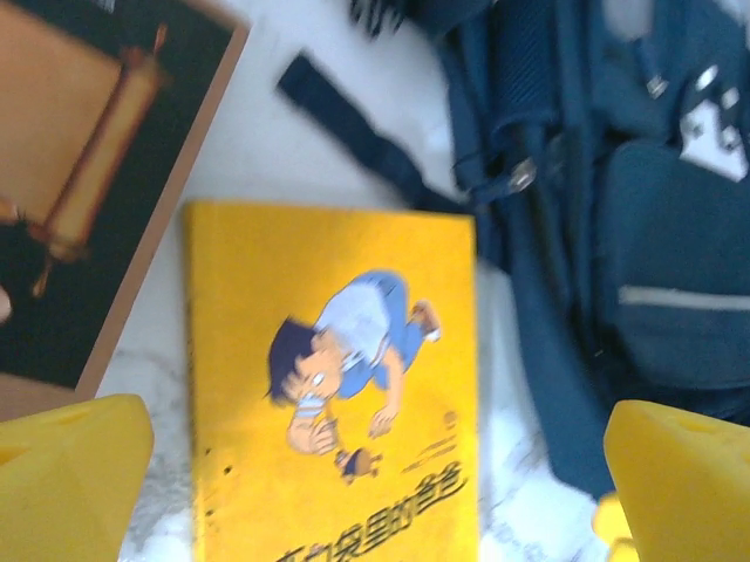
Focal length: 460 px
Operator: From the fingertips, how far forward (along the gripper axis) is the cover at pixel (334, 333)? (Unit: cm)
Robot: The cover at pixel (334, 333) is 9.5 centimetres ahead.
Operator: Determine the left-right offset of the zipper at pixel (631, 295) from the fingertips. (Unit: cm)
Robot: Probably 14.7 centimetres to the right.
Operator: Distance between end-effector fingertips and the bag at pixel (587, 120)? (Unit: cm)
Robot: Something like 23.8 centimetres.
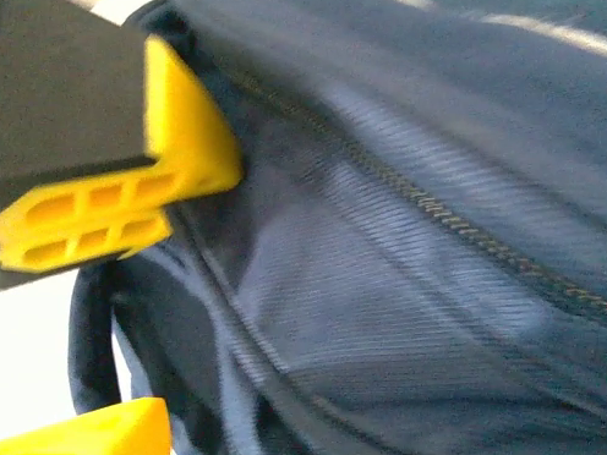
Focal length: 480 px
Operator: From the fingertips, how far forward (along the gripper axis) is the bag at pixel (432, 324)? (Unit: cm)
Robot: The bag at pixel (432, 324) is 0.6 centimetres ahead.
Operator: Determine the left-right offset of the bag at pixel (432, 324) from the fingertips. (Unit: cm)
Robot: Probably 2.2 centimetres to the right.
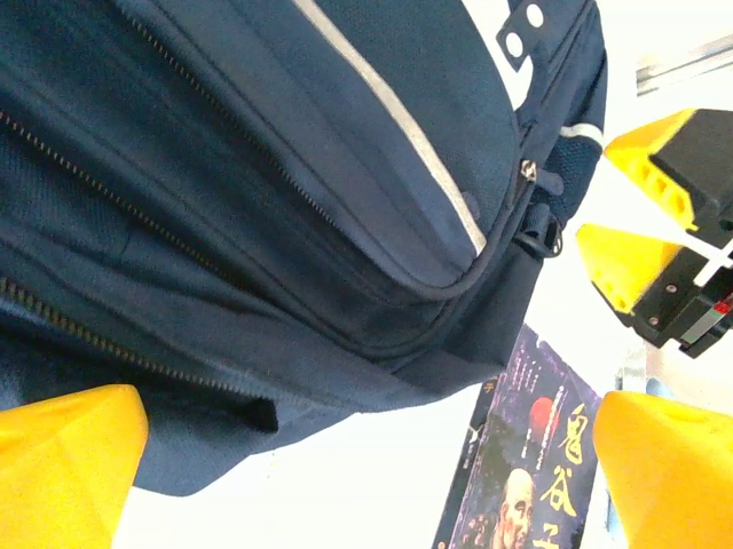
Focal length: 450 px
Operator: From the fingertips, how far forward (along the gripper axis) is the bag at pixel (283, 214)? (Unit: cm)
Robot: The bag at pixel (283, 214) is 6.1 centimetres ahead.
Operator: Determine the left-right offset of the bag at pixel (283, 214) from the fingertips. (Unit: cm)
Robot: Probably 2.7 centimetres to the left.
